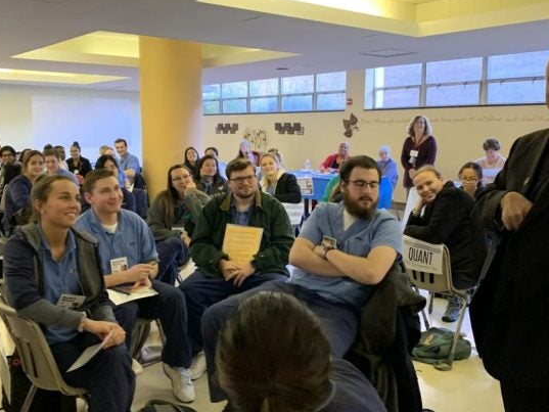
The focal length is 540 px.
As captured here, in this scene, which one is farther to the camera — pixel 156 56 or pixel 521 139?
pixel 156 56

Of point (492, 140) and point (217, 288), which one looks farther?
point (492, 140)

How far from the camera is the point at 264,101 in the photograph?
13.9 meters

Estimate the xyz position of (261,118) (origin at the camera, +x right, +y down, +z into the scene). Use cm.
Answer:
(-33, -220, 1365)

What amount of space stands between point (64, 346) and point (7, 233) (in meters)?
3.14

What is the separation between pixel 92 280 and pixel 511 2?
5.36 m

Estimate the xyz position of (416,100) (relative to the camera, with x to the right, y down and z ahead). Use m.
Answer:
(2.67, -1.98, 10.24)

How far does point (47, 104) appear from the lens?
1418 centimetres

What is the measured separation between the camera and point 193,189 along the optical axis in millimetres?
4587

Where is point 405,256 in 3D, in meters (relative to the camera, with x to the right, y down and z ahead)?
(0.89, 0.34, 3.66)

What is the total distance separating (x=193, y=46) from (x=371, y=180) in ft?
18.8

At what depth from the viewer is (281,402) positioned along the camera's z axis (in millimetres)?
847

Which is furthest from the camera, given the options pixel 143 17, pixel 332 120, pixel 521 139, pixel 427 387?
pixel 332 120

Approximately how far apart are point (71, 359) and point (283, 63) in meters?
7.52

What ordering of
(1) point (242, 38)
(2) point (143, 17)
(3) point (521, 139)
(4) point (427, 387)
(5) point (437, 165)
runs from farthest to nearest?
(5) point (437, 165), (1) point (242, 38), (2) point (143, 17), (4) point (427, 387), (3) point (521, 139)

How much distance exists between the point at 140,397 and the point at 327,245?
1.40m

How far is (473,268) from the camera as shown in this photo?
3492mm

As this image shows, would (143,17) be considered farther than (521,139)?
Yes

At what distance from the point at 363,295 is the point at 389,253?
0.23m

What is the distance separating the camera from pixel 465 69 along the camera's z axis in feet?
31.2

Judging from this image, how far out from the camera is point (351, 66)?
9.39 m

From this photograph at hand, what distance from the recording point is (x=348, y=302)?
249 cm

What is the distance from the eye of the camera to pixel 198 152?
762 cm
